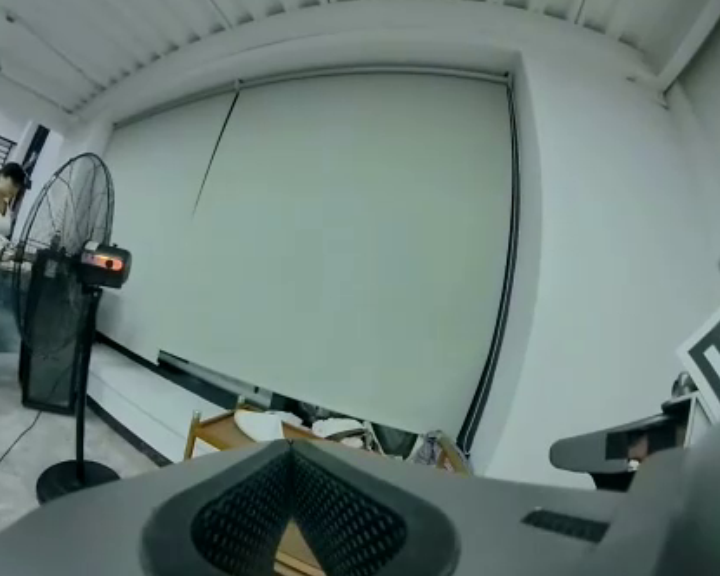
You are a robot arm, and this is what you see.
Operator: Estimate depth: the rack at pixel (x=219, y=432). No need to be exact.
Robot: 0.56 metres, roughly.
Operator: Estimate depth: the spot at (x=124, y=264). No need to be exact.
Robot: 0.71 metres, roughly.
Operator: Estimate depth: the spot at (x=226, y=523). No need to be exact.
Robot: 0.05 metres, roughly.
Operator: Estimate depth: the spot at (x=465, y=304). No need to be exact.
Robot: 1.17 metres, roughly.
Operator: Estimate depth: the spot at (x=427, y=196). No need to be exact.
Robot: 1.26 metres, roughly.
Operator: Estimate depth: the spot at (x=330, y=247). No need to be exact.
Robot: 1.26 metres, roughly.
